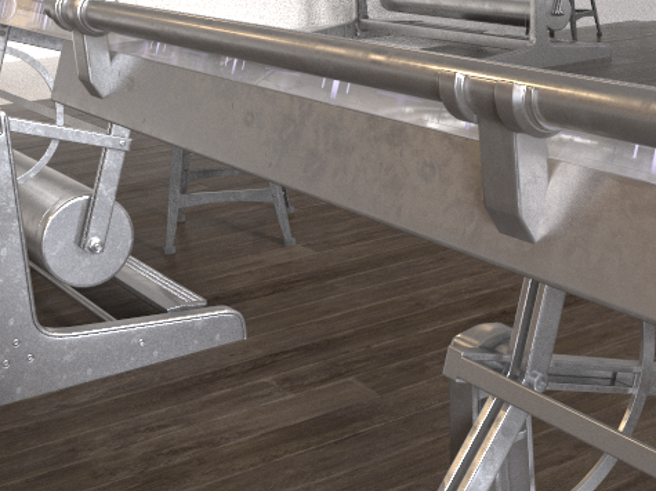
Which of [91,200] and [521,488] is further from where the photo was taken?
[91,200]

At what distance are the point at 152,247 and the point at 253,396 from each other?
1.12 meters

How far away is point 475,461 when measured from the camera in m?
1.04

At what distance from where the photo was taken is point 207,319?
2.69 m

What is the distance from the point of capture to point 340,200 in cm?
49

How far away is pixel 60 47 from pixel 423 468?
1091mm

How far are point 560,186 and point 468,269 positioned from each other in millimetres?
2731

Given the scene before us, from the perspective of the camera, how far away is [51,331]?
2523mm

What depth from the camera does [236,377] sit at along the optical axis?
255 centimetres

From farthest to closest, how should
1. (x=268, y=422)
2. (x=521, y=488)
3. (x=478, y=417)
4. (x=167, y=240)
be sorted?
(x=167, y=240) > (x=268, y=422) > (x=521, y=488) > (x=478, y=417)

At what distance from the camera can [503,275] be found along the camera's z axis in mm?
3044

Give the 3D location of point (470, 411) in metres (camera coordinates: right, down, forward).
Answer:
(0.13, 0.15, 1.09)

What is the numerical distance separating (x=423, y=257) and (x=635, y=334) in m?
0.76

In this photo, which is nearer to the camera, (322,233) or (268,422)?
(268,422)

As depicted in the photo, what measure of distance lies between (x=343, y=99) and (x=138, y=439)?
1.89 metres

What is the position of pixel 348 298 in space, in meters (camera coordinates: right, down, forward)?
(0.05, 0.12, 2.96)

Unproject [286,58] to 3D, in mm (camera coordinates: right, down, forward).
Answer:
(-17, -75, 490)

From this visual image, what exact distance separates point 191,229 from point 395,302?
0.93 m

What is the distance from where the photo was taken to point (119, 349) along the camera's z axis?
8.54ft

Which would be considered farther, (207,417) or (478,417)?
(207,417)

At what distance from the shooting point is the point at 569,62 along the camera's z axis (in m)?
6.22

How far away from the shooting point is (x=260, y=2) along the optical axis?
817cm

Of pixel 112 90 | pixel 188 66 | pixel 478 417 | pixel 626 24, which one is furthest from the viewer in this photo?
pixel 626 24
